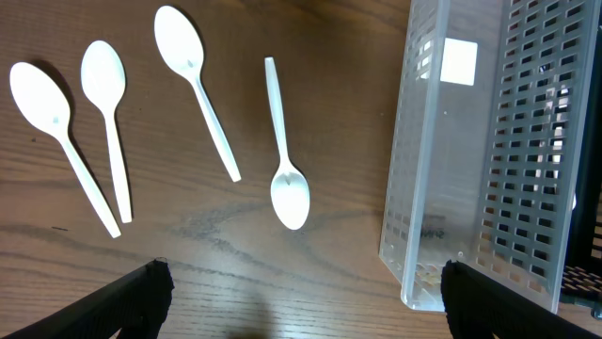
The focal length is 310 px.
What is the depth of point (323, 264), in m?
0.31
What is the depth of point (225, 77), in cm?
29.2
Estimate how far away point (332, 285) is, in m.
0.31
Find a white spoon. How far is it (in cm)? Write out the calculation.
Position in the image: (103, 74)
Edges: (98, 40), (119, 211)
Apparent span = sqrt((119 - 98)^2 + (211 - 40)^2) = 172 px
Real span: about 15.8 cm
Distance = focal length * real span / apparent span = 310 * 15.8 / 172 = 28.5 cm
